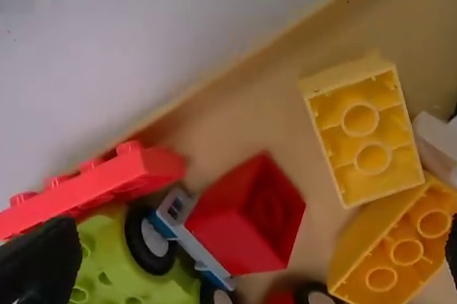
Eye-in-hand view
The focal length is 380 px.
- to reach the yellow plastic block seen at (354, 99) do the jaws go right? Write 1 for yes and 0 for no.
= 1
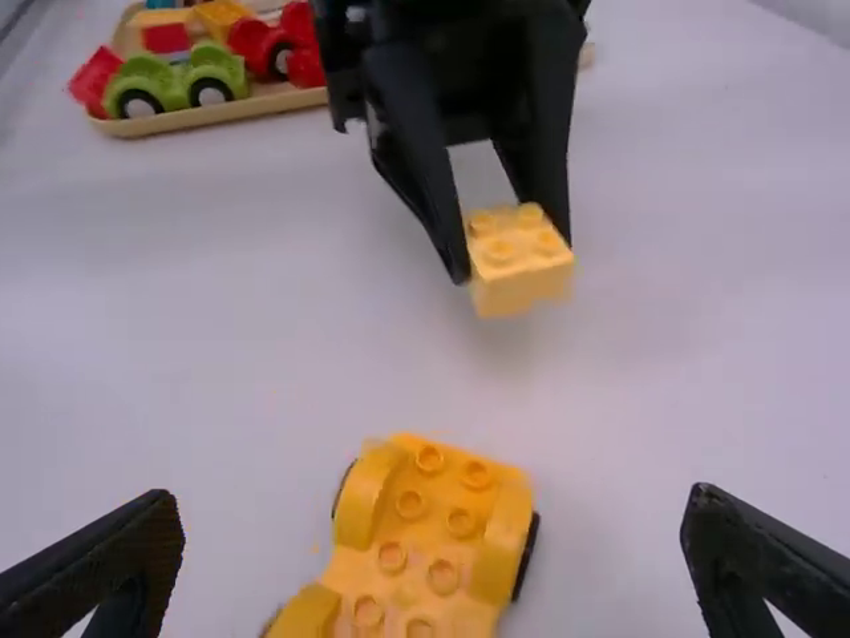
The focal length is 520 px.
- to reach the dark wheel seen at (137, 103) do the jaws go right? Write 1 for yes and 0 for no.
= 0
